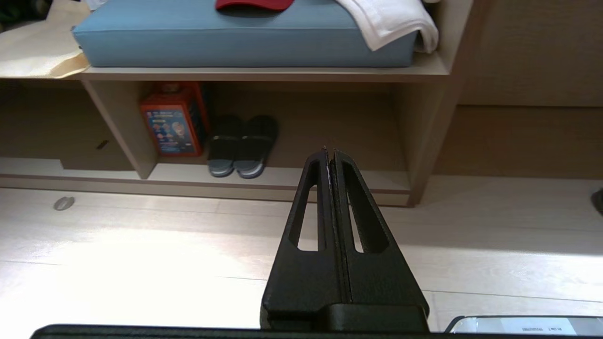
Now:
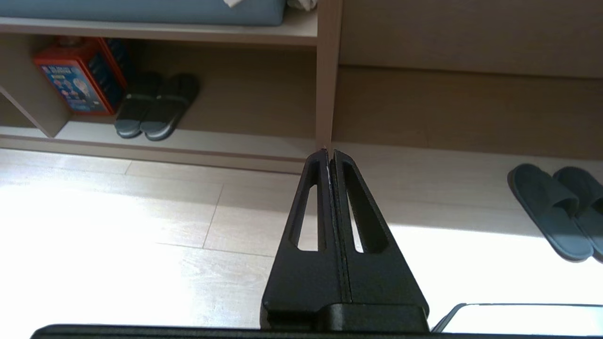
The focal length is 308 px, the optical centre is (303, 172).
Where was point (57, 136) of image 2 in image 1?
[149, 178]
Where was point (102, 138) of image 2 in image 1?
[195, 177]
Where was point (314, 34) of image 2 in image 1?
[445, 72]
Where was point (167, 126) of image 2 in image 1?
[259, 164]
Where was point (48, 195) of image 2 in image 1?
[142, 236]
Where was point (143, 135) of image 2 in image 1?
[236, 174]
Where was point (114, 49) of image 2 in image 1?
[203, 94]
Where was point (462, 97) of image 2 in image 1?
[521, 128]
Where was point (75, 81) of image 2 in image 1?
[174, 124]
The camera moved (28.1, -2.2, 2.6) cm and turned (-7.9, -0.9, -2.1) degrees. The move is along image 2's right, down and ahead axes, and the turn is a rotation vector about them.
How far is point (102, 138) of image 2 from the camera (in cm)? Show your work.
Same point in image 1: (195, 177)
Lens distortion: small
With the camera's turn undone = (195, 177) rotated by (7.9, 0.9, 2.1) degrees = (200, 131)
Parallax in x = 200 − 102 = 98 px
Pixels from centre = 200 − 303 = -103 px
Depth = (focal length × move right − pixels from centre × move ahead) ÷ parallax = (308 × 28.1 − (-103) × 2.6) ÷ 98 = (8654.8 − (-267.8)) ÷ 98 = 8922.6 ÷ 98 = 91.0 cm
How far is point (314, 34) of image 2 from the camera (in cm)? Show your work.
Same point in image 1: (445, 72)
Lens distortion: small
With the camera's turn undone = (445, 72) rotated by (7.9, 0.9, 2.1) degrees = (464, 27)
Parallax in x = 464 − 314 = 150 px
Pixels from centre = 464 − 303 = 161 px
Depth = (focal length × move right − pixels from centre × move ahead) ÷ parallax = (308 × 28.1 − 161 × 2.6) ÷ 150 = (8654.8 − 418.6) ÷ 150 = 8236.2 ÷ 150 = 54.9 cm
